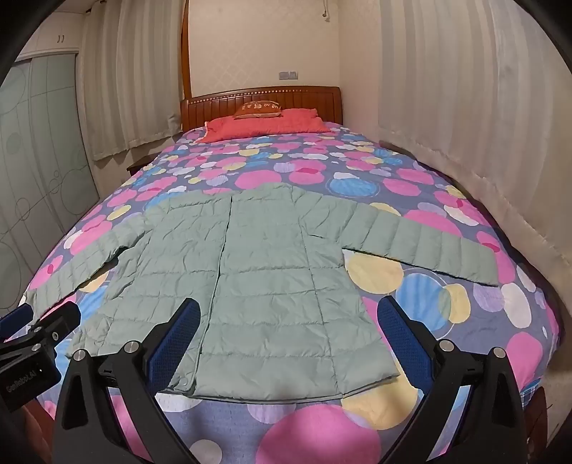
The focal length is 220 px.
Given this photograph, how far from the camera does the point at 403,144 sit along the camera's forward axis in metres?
0.872

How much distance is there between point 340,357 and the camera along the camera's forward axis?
22.5 centimetres

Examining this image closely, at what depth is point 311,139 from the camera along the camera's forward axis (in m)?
1.208

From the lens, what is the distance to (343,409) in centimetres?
17.9

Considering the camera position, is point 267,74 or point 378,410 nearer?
point 378,410

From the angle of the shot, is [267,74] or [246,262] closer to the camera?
[246,262]

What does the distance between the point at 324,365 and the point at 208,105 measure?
2.067m

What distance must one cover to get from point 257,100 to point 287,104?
0.261 m

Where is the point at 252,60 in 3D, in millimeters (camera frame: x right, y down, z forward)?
(-328, -1584, 1436)

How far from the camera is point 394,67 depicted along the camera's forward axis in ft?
2.363

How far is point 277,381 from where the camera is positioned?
19.9 centimetres

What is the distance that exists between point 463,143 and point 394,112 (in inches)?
18.34

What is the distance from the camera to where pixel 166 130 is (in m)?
1.645

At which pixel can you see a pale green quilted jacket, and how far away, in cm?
[257,271], 34.4 cm

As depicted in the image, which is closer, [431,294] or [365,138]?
[431,294]

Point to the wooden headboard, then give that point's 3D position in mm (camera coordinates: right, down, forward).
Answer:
[261,96], at (-247, -1253, 1620)

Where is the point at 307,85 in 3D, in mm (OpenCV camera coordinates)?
(166, -1399, 1633)

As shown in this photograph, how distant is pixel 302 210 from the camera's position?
0.504 meters

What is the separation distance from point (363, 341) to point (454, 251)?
28.8 centimetres

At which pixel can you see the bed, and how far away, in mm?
[447, 307], 278 mm
